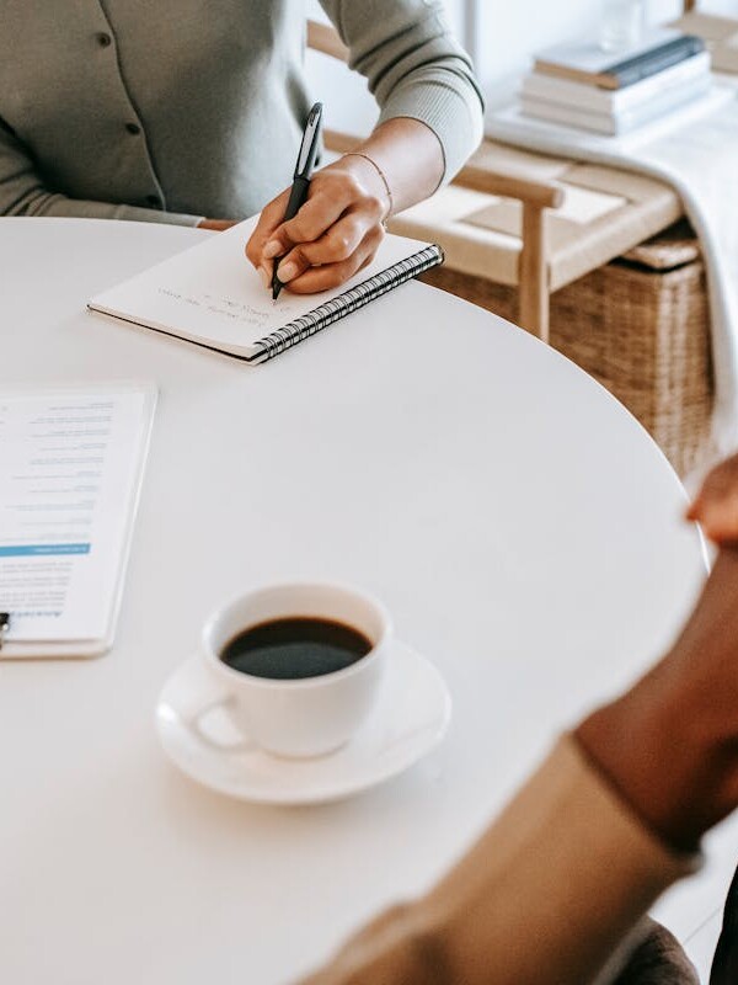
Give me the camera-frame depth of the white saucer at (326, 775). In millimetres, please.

902 mm

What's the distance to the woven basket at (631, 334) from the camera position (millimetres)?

1959 mm

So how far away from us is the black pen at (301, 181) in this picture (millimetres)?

1278 mm

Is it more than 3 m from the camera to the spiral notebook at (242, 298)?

no

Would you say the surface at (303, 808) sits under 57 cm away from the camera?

no

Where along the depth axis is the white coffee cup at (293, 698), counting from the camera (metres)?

0.877 m

